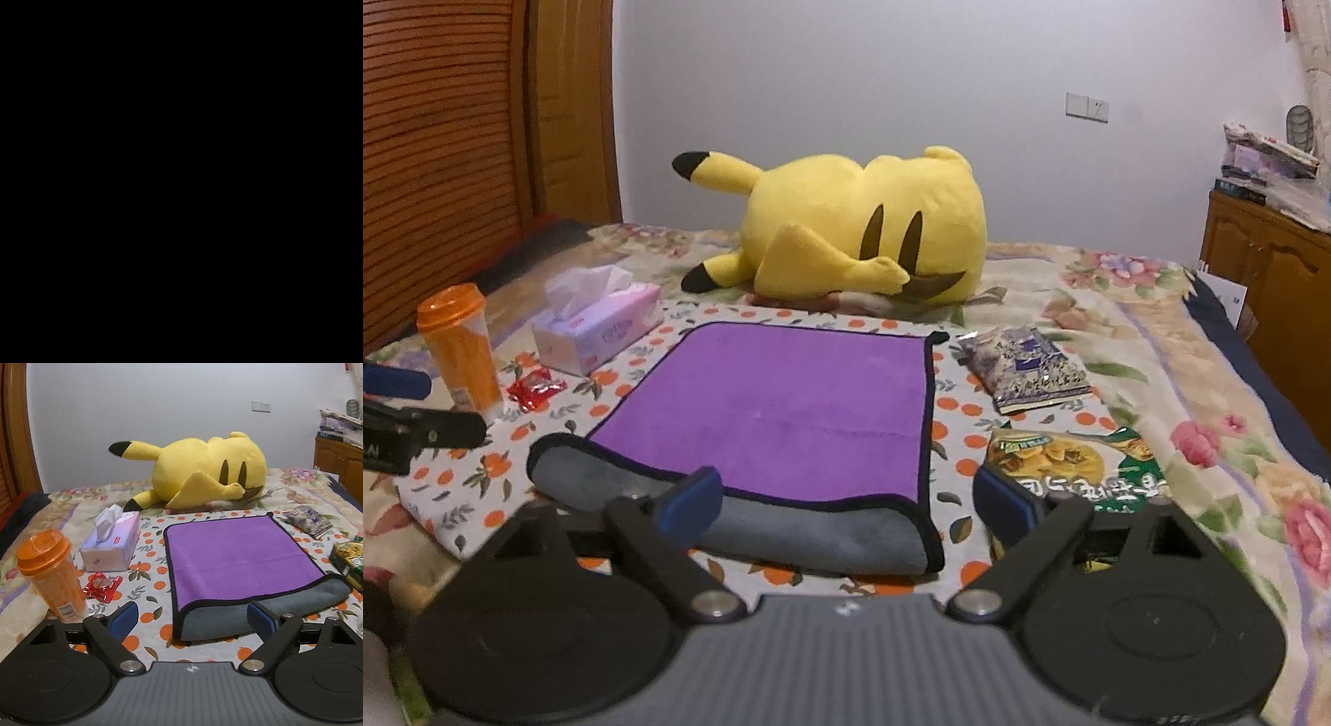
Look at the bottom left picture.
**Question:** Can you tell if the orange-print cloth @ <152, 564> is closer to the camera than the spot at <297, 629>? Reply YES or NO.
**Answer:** NO

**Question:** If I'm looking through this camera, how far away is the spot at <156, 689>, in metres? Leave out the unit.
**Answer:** 0.047

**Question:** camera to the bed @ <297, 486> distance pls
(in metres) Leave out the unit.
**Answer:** 0.849

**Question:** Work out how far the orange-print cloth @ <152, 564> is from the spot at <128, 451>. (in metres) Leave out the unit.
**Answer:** 0.399

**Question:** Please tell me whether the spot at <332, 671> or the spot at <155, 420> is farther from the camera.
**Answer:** spot at <155, 420>

